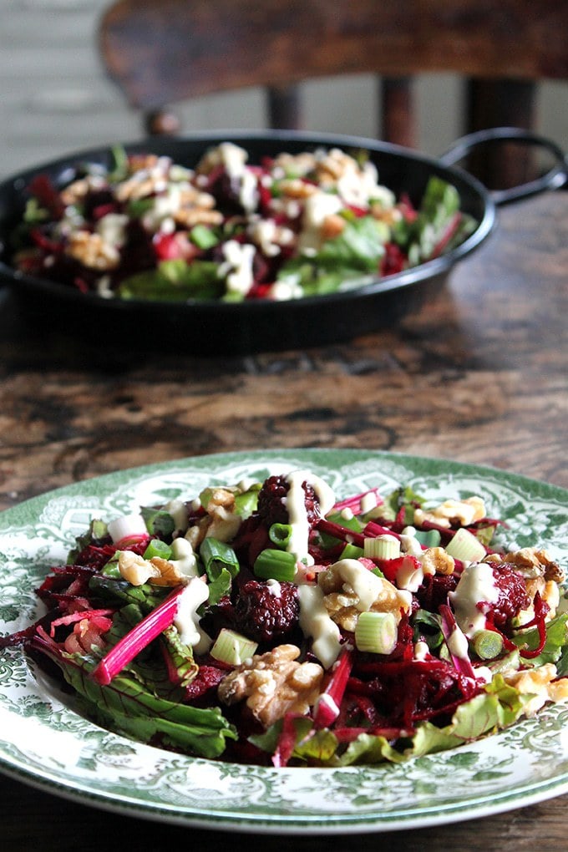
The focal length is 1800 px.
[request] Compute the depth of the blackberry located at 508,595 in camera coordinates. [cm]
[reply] 62.4 cm.
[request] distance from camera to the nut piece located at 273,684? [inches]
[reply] 23.1 in.
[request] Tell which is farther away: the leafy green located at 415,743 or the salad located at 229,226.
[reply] The salad.
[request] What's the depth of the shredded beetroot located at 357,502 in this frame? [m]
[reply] 0.712 m.
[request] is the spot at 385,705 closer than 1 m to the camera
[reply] Yes.
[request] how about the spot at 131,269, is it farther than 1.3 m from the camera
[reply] No.
